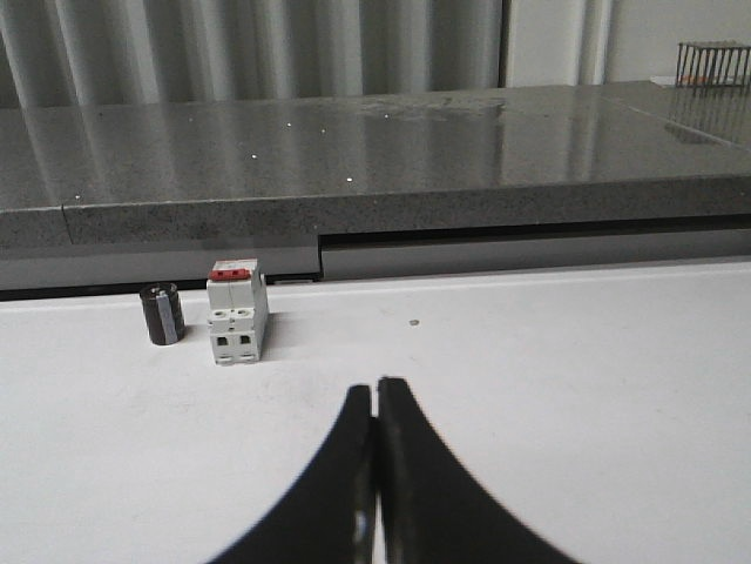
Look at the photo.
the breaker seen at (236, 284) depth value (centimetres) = 45.0
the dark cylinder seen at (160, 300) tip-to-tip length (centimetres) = 5.2
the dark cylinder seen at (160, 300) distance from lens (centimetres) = 47.7
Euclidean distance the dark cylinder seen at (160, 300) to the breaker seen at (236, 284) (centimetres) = 7.5
